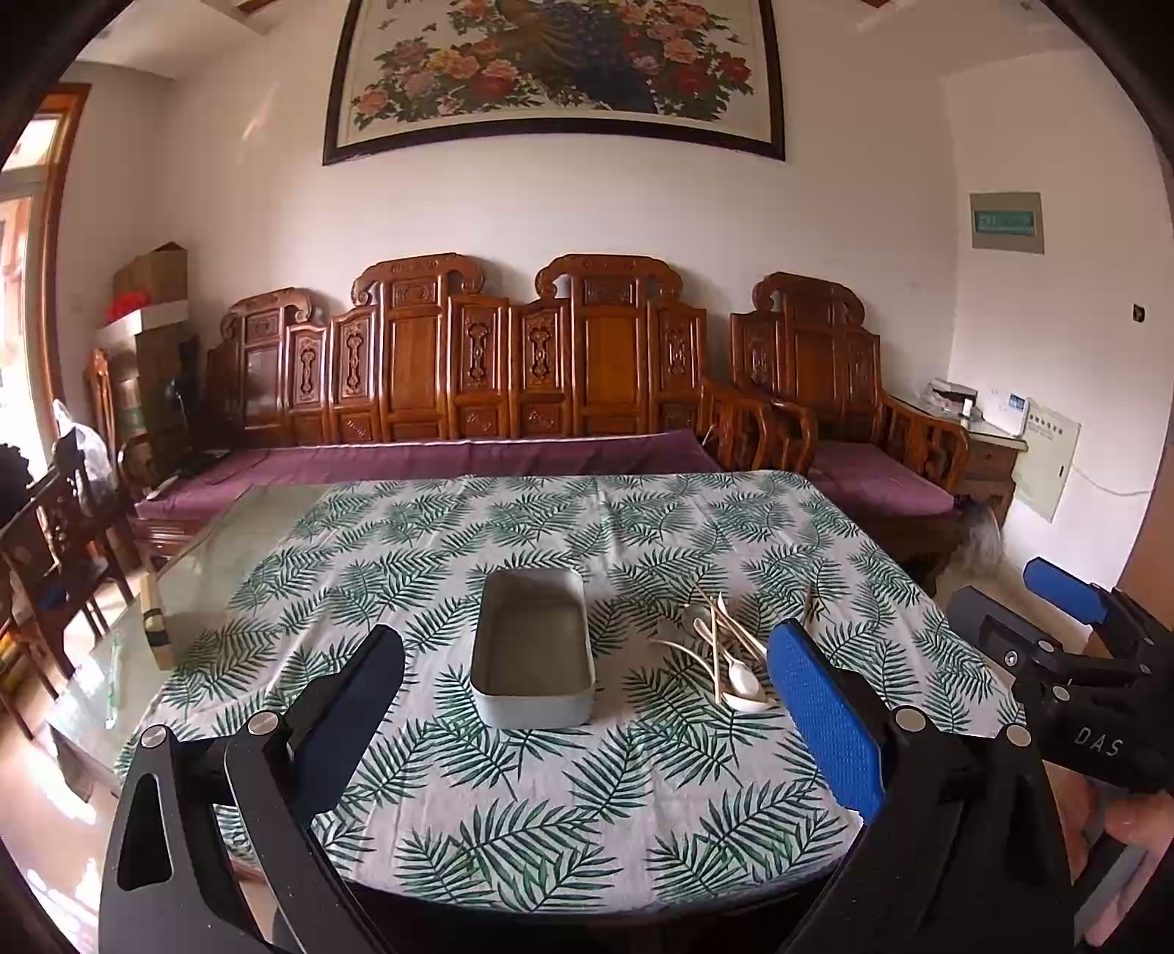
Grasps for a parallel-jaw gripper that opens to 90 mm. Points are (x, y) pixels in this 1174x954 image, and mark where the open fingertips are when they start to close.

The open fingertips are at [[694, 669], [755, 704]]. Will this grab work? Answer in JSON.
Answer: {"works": false, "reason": "finger_hits_object"}

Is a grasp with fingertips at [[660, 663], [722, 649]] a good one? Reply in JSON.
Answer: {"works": false, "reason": "off_balance"}

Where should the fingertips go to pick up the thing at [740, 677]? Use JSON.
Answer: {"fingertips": [[693, 687], [755, 671]]}

